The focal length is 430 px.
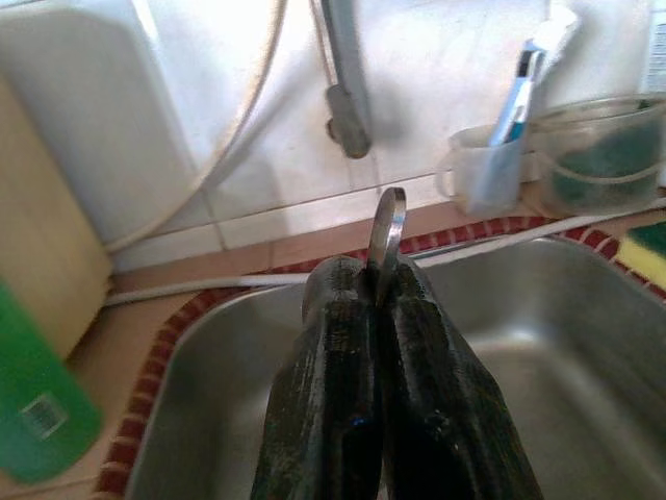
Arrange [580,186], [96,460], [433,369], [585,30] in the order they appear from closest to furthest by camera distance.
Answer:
[433,369] < [96,460] < [580,186] < [585,30]

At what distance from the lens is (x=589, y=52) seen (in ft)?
1.429

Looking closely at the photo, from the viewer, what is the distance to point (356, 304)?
2.89 inches

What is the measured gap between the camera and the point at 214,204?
47.2 cm

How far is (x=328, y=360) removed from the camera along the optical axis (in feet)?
0.207

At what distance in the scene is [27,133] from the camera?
36.8 centimetres

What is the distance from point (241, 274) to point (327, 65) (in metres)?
0.227

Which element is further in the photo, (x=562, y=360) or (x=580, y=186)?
(x=562, y=360)

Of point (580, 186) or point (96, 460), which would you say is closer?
point (96, 460)

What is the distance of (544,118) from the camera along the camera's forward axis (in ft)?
1.378

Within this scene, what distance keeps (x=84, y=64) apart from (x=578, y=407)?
57.6 cm

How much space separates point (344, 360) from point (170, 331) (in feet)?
1.200

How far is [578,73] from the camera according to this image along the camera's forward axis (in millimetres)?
444

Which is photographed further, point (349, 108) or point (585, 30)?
point (585, 30)

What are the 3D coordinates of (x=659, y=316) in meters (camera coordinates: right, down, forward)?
(0.247, 0.052, 0.313)

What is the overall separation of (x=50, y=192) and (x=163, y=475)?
0.266 meters

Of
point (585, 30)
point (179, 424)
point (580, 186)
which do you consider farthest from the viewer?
point (585, 30)

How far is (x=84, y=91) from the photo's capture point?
0.402m

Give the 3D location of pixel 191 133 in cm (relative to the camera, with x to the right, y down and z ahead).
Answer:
(-14.7, -11.8, 43.1)

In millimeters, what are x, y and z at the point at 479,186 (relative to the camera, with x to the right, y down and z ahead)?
(148, -62, 426)

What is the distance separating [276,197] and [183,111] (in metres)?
0.130

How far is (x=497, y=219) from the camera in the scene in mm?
438

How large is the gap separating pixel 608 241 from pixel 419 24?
0.269m
